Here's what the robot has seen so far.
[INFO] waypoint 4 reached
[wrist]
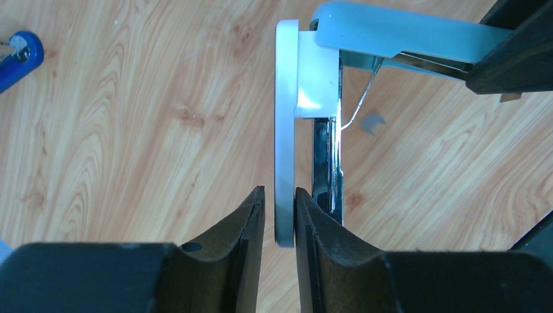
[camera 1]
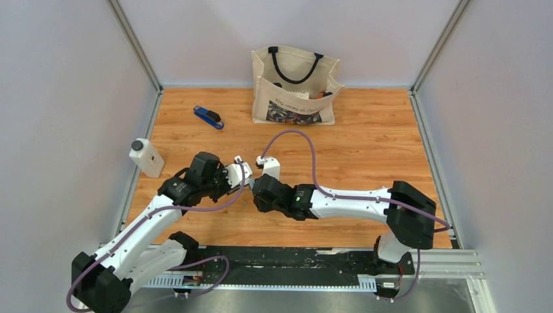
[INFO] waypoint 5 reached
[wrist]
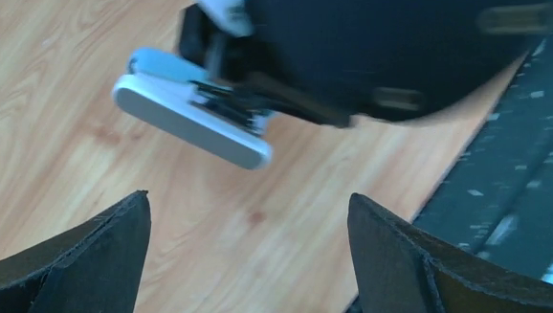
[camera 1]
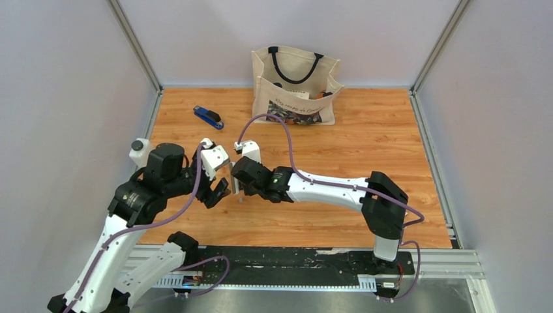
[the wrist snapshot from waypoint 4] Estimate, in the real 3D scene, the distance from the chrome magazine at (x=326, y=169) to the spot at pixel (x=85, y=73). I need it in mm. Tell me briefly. Around 295mm.
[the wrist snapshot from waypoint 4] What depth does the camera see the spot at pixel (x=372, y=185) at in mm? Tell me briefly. 235mm or so.
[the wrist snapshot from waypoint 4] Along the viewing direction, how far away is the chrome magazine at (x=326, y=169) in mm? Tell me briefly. 129mm.
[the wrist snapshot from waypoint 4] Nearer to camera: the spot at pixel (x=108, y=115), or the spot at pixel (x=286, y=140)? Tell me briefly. The spot at pixel (x=286, y=140).
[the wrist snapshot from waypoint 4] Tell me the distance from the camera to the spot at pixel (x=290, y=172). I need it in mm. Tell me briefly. Approximately 123mm.
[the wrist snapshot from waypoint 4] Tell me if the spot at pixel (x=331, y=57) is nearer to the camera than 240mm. Yes
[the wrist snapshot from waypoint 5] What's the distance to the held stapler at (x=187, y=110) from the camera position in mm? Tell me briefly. 257mm.
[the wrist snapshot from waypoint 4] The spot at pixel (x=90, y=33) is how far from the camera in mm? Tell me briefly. Maybe 281mm.
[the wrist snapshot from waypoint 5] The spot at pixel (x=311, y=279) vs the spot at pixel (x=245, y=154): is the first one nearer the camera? No
